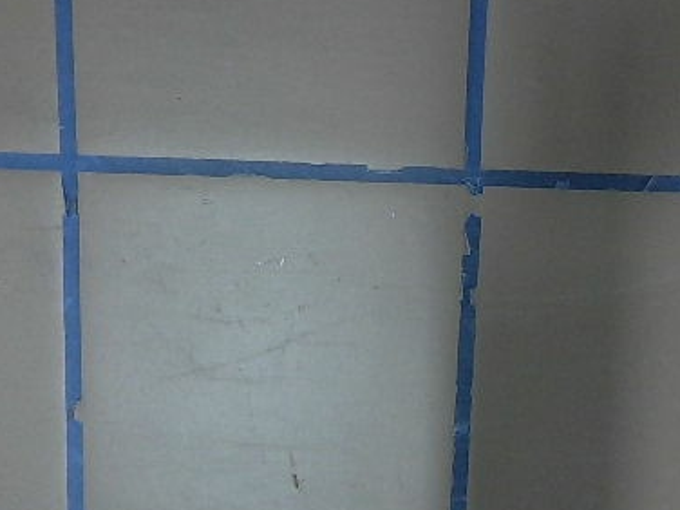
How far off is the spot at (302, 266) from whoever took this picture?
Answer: Maybe 512 mm.
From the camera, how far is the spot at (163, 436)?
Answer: Its depth is about 539 mm.
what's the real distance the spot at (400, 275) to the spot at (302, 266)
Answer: ~60 mm
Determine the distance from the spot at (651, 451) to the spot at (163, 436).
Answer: Just about 307 mm.
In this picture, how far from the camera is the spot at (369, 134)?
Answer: About 495 mm.
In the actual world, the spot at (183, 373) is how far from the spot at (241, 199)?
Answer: approx 116 mm
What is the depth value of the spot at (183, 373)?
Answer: That's 531 mm.
